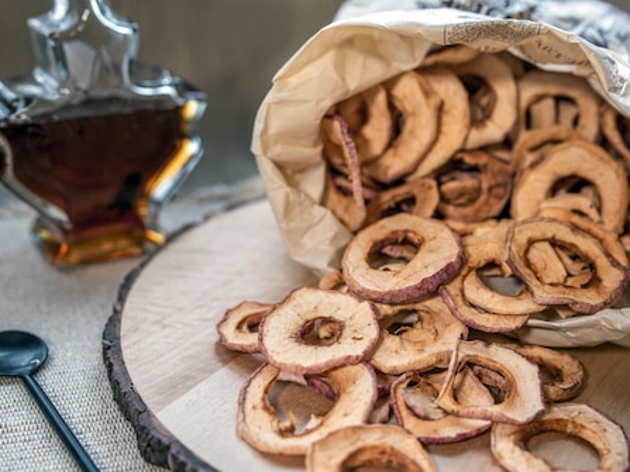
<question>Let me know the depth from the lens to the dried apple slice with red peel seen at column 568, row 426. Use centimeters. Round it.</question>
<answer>65 cm</answer>
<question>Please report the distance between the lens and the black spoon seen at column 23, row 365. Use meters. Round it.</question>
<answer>0.72 m</answer>
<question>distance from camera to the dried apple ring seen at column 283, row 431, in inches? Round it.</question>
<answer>25 in</answer>
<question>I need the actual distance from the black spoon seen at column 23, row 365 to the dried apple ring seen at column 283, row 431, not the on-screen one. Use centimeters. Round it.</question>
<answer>16 cm</answer>
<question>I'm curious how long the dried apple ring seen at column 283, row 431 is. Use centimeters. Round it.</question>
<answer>6 cm</answer>
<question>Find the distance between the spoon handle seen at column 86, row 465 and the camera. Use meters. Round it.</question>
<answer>0.64 m</answer>
